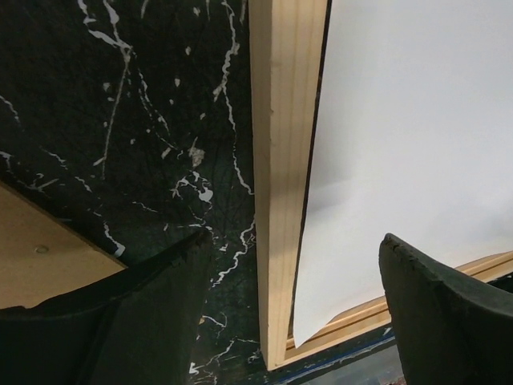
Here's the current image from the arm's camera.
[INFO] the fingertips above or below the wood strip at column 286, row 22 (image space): below
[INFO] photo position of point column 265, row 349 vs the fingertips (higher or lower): lower
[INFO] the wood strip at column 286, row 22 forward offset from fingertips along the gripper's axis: 0.8 centimeters
